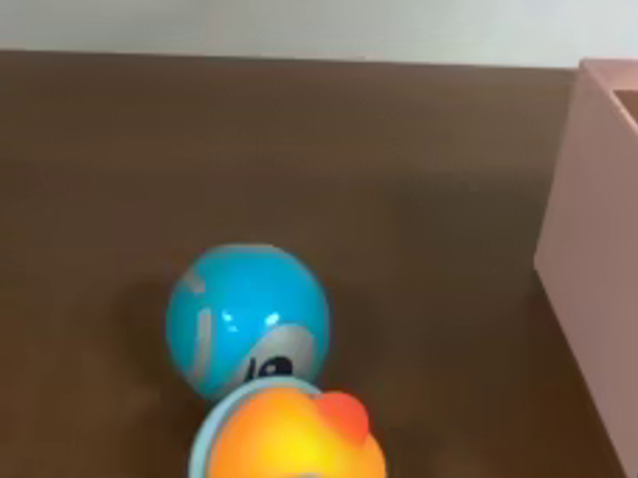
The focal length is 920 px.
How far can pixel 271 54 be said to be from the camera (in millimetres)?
628

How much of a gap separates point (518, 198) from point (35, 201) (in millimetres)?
251

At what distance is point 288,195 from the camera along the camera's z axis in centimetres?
47.8

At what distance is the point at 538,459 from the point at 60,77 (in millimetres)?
389

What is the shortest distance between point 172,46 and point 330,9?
0.111m

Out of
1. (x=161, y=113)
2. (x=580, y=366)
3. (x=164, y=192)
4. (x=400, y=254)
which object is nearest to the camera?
(x=580, y=366)

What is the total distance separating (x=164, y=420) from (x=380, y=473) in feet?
0.312

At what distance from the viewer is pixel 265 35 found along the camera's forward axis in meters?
0.620

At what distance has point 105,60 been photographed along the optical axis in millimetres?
606

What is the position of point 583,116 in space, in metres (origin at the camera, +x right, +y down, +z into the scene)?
(0.105, -0.050, 0.379)

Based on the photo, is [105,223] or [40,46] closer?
[105,223]

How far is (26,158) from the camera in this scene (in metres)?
0.490

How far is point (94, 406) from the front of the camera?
34.2cm

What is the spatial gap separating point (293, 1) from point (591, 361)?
338 millimetres

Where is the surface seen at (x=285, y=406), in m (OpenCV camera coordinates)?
(-0.011, 0.050, 0.279)

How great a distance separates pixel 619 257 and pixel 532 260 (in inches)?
3.99

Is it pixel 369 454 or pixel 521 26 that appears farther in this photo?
pixel 521 26

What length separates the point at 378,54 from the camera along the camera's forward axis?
63.2 cm

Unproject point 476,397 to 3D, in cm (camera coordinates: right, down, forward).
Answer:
(5.9, 6.0, 36.6)

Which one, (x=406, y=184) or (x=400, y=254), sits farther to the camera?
(x=406, y=184)

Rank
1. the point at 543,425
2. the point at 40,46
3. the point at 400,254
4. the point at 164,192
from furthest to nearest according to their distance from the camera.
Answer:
the point at 40,46 > the point at 164,192 > the point at 400,254 > the point at 543,425

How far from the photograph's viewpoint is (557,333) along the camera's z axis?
40.3 cm

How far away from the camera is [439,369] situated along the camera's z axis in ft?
1.235
